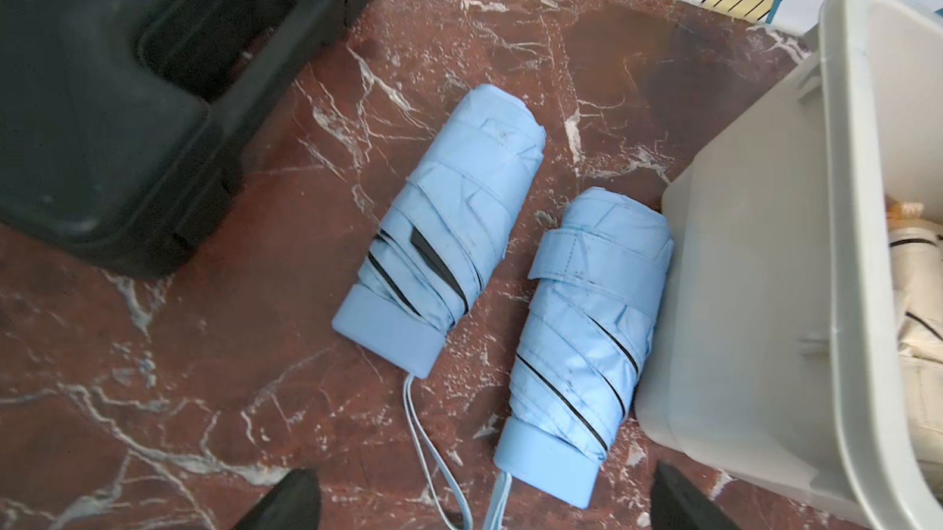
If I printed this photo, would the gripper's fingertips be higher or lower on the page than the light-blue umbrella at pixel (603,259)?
The gripper's fingertips are lower in the photo.
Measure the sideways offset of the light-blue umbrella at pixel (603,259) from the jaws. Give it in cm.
Looks like 6.8 centimetres right.
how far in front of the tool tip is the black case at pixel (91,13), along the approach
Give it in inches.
The black case at pixel (91,13) is 4.8 inches ahead.
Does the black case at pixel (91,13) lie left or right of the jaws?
Left, no doubt.
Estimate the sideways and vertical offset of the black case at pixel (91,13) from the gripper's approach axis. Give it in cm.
The in-plane displacement from the gripper axis to the black case at pixel (91,13) amounts to 15.7 centimetres left and 9.7 centimetres up.
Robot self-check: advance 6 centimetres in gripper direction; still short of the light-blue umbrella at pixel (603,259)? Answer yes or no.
yes
